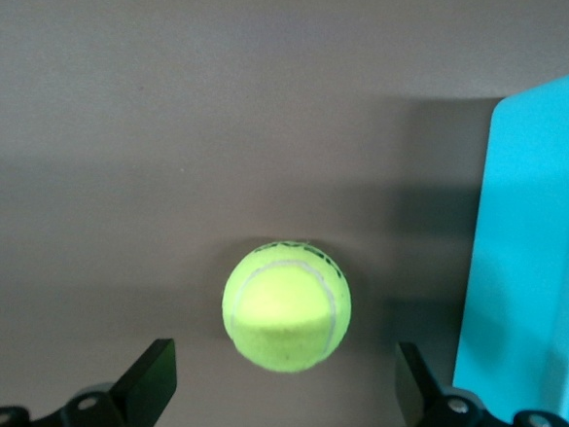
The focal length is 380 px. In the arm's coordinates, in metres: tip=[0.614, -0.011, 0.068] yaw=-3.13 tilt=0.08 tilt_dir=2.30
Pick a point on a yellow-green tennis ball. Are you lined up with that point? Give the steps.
Yellow-green tennis ball: pixel (286, 299)
Spot straight below the gripper: (288, 349)
Offset right in the image ≈ -0.001 m
Offset up in the image ≈ 0.022 m
Image right, in the arm's axes = (cos(yaw), sin(yaw)) = (cos(-3.13), sin(-3.13)) = (-1.000, -0.012)
Image up, in the arm's axes = (-sin(yaw), cos(yaw)) = (0.012, -1.000)
Move = offset right × image right + offset up × image up = -0.001 × (-1.000, -0.012) + 0.022 × (0.012, -1.000) = (0.001, -0.022) m
Target = tip + move = (0.614, -0.011) + (0.001, -0.022) = (0.615, -0.033) m
Length of the move = √(0.001² + (-0.022)²) = 0.022 m
Lined up (within 0.02 m)? 0.022 ≥ 0.02, so no
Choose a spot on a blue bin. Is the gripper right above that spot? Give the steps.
Blue bin: pixel (541, 345)
Spot straight below the gripper: (288, 349)
Offset right in the image ≈ 0.103 m
Offset up in the image ≈ 0.005 m
Image right, in the arm's axes = (cos(yaw), sin(yaw)) = (cos(-3.13), sin(-3.13)) = (-1.000, -0.012)
Image up, in the arm's axes = (-sin(yaw), cos(yaw)) = (0.012, -1.000)
Move = offset right × image right + offset up × image up = 0.103 × (-1.000, -0.012) + 0.005 × (0.012, -1.000) = (-0.103, -0.006) m
Target = tip + move = (0.614, -0.011) + (-0.103, -0.006) = (0.511, -0.017) m
Length of the move = √((-0.103)² + (-0.006)²) = 0.103 m
Lined up (within 0.02 m)? 0.103 ≥ 0.02, so no
